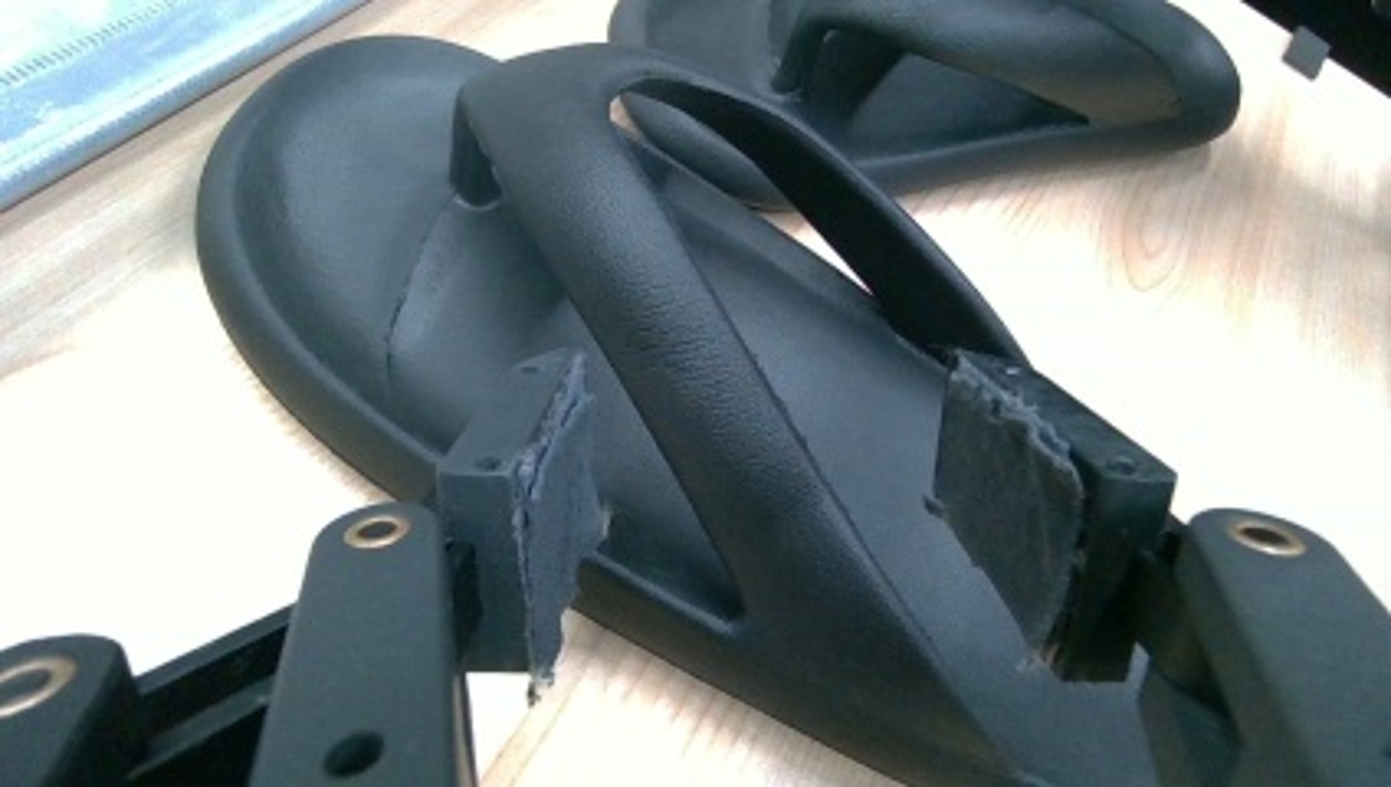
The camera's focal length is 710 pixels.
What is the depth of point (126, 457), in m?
0.146
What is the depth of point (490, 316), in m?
0.165
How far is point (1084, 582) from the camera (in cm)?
7.8
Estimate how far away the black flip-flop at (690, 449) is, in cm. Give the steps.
Real size ≈ 12.5 cm
Endpoints: (587, 614), (862, 175)
Apparent size = √((862 - 587)² + (614 - 175)²) = 518 px
Distance = focal length · real size / apparent size = 710 · 12.5 / 518 = 17.1 cm
